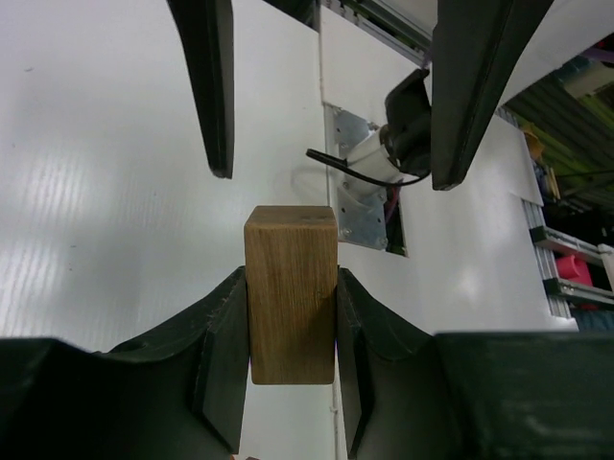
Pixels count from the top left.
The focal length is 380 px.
Query: Looking at this photo, is the point at (494, 49) or the point at (472, 303) farther from where the picture was taken?
Result: point at (472, 303)
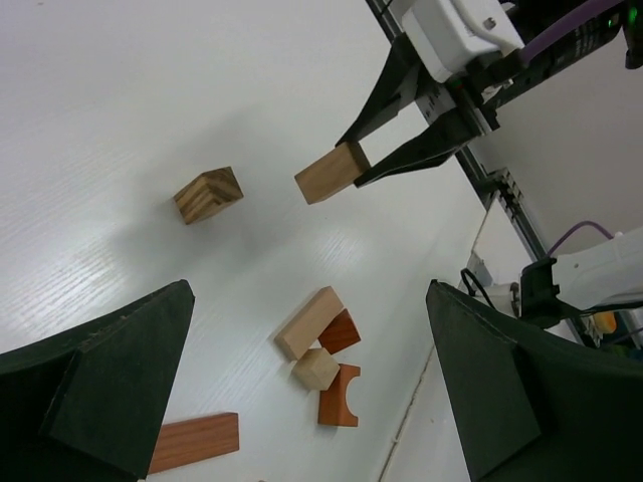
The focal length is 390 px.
Query: Looking at this photo, is the point at (426, 414) or the point at (218, 49) farther from where the picture was taken?
Result: point at (426, 414)
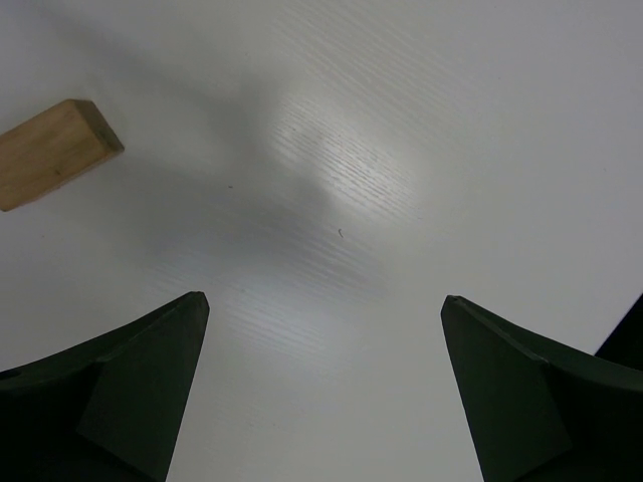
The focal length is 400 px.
Query: Looking at this photo, is the point at (46, 102) or the point at (379, 302) farther from where the picture was taken?
Result: point at (379, 302)
